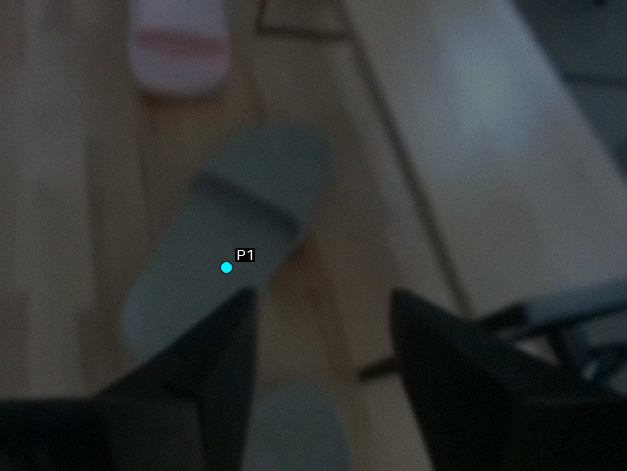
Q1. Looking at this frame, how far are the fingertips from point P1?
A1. 231 millimetres

